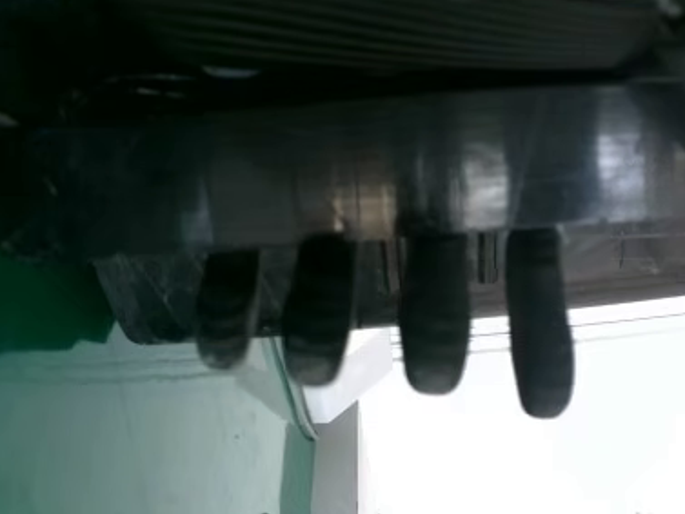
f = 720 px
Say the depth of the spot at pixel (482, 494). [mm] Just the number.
944

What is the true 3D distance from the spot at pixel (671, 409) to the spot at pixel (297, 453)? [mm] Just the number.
519

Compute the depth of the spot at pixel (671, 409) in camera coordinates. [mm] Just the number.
847

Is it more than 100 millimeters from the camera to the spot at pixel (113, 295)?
Yes.

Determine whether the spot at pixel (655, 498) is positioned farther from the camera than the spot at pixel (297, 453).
Yes.

